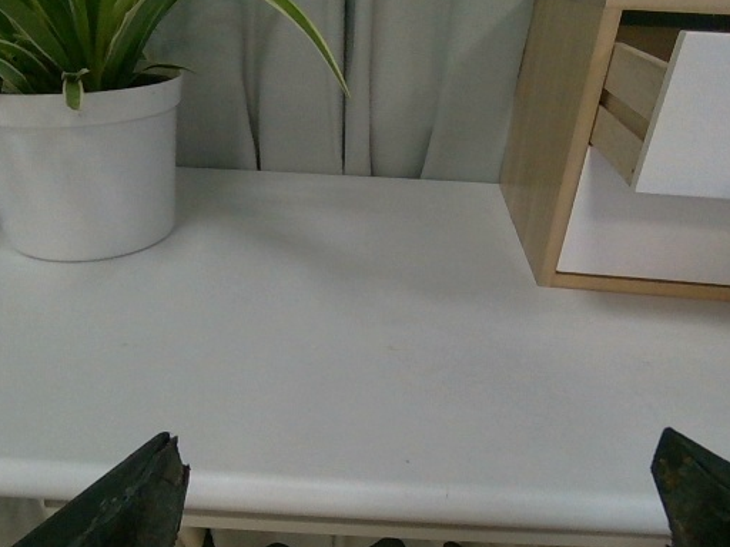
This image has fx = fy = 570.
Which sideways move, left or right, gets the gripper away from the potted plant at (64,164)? right
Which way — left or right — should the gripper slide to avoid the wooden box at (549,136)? left
